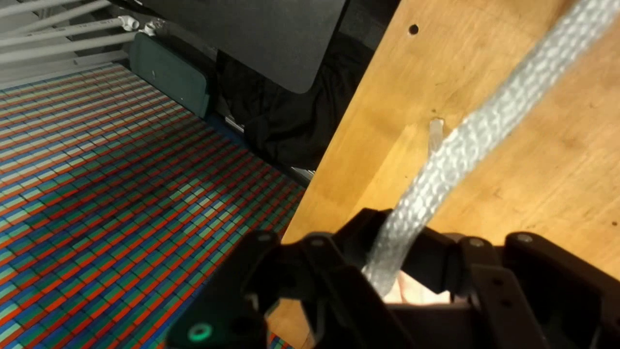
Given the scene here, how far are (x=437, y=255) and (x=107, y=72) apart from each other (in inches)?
69.08

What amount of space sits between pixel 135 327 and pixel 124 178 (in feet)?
1.653

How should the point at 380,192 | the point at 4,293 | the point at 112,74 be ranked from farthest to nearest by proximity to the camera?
1. the point at 112,74
2. the point at 4,293
3. the point at 380,192

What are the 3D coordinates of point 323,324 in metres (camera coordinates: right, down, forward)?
(0.003, 0.042, 0.101)

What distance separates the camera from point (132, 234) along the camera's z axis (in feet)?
3.318

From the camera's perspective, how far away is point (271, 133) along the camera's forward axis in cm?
148.2

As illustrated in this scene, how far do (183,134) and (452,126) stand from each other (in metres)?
1.233

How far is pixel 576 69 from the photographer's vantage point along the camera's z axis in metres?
0.302

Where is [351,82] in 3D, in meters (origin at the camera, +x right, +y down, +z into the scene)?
(0.142, -0.336, 1.265)

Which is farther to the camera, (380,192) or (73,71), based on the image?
(73,71)

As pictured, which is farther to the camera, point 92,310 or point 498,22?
point 92,310

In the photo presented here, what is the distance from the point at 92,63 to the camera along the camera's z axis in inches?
60.85

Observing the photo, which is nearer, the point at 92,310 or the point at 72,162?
the point at 92,310

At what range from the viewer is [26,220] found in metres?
0.928

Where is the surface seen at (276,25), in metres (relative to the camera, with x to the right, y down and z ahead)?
(-0.036, -0.155, 0.365)

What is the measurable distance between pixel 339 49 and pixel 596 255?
41.48 inches

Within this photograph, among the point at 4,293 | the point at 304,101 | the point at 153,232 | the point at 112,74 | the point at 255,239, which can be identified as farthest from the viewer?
the point at 112,74

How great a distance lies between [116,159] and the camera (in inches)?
47.00

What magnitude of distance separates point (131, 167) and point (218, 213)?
333 mm

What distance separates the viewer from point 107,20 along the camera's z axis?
1521mm

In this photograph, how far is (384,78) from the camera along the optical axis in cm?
37.3

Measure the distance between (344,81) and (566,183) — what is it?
998 mm

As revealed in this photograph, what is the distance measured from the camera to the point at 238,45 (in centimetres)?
39.3
